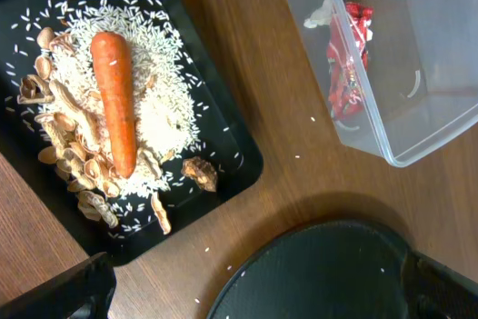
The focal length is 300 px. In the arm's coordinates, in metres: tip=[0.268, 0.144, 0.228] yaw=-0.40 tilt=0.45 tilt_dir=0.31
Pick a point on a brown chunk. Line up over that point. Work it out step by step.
Brown chunk: pixel (199, 171)
Going straight down, the gripper lands at: (182, 160)
Gap right in the image ≈ 0.015 m
Gap up in the image ≈ -0.010 m
Image right, in the arm's axes = (cos(yaw), sin(yaw)) = (cos(-0.40), sin(-0.40)) = (0.921, -0.389)
Image up, in the arm's axes = (-sin(yaw), cos(yaw)) = (0.389, 0.921)
Move = gap right * image right + gap up * image up = 0.015 * (0.921, -0.389) + (-0.010) * (0.389, 0.921) = (0.010, -0.015) m
Target = tip + move = (0.268, 0.144) + (0.010, -0.015) = (0.278, 0.129) m
Length of the move = sqrt(0.010^2 + (-0.015)^2) = 0.018 m
Already lined up (within 0.02 m)? 0.018 < 0.02, so yes
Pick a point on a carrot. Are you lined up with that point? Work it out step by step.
Carrot: pixel (110, 48)
Going straight down, the gripper lands at: (182, 160)
Gap right in the image ≈ -0.060 m
Gap up in the image ≈ 0.103 m
Image right, in the arm's axes = (cos(yaw), sin(yaw)) = (cos(-0.40), sin(-0.40)) = (0.921, -0.389)
Image up, in the arm's axes = (-sin(yaw), cos(yaw)) = (0.389, 0.921)
Move = gap right * image right + gap up * image up = -0.060 * (0.921, -0.389) + 0.103 * (0.389, 0.921) = (-0.015, 0.118) m
Target = tip + move = (0.268, 0.144) + (-0.015, 0.118) = (0.253, 0.262) m
Length of the move = sqrt((-0.015)^2 + 0.118^2) = 0.119 m
Lined up (within 0.02 m)? 0.119 >= 0.02, so no
